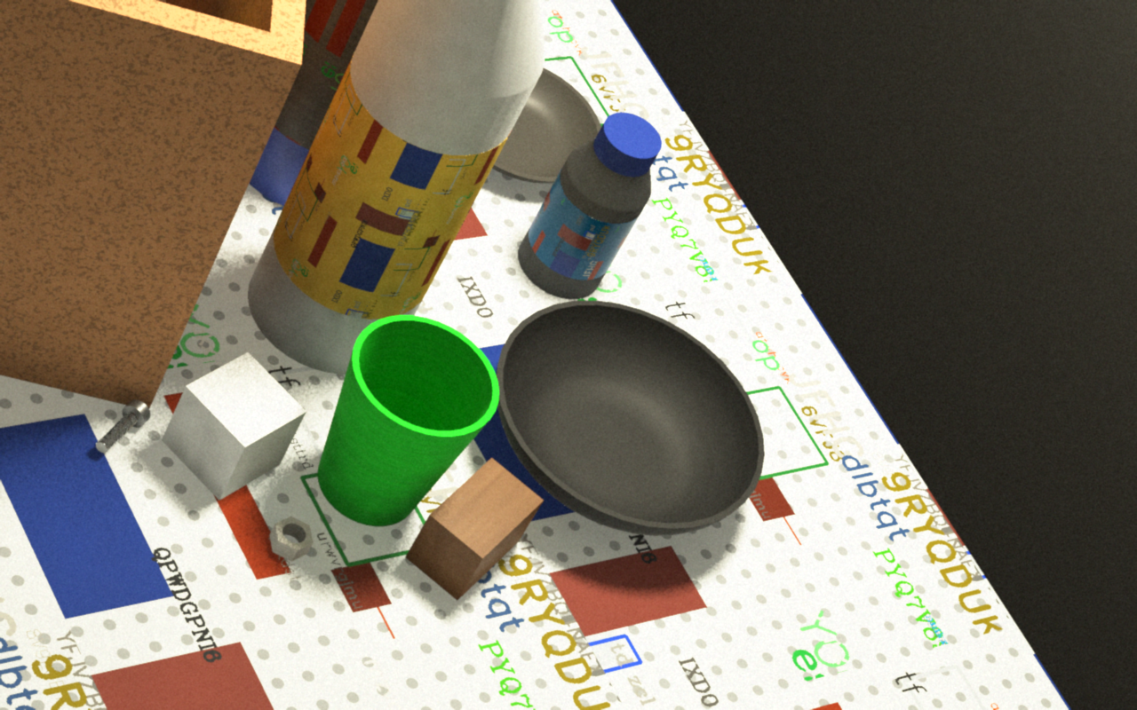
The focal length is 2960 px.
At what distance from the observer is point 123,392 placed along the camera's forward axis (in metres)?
1.299

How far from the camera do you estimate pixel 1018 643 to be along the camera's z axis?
142.0 cm

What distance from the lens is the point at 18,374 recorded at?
4.230 ft

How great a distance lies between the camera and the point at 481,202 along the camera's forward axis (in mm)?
1477

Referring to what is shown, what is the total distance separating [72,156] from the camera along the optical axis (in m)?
1.192

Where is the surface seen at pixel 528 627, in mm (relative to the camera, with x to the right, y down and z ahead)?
(-18, 121, 1310)

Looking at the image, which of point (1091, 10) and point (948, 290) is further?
point (948, 290)

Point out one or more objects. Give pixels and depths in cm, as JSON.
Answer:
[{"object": "nut", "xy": [295, 532], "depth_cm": 129.0}, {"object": "block", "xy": [473, 528], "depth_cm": 129.2}]

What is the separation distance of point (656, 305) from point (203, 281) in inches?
11.94

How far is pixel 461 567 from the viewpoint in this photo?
50.89 inches

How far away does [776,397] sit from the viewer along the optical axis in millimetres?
1467

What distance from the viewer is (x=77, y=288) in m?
1.250

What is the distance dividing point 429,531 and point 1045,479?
57.8cm

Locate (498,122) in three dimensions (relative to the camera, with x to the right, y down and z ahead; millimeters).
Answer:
(-30, -99, 1259)

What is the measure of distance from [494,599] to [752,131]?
0.690m

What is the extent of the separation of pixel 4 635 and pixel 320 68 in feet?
1.033

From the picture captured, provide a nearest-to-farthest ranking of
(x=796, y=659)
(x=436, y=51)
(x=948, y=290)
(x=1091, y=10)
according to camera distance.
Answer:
(x=436, y=51) < (x=796, y=659) < (x=1091, y=10) < (x=948, y=290)

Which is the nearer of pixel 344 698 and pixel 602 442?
pixel 344 698
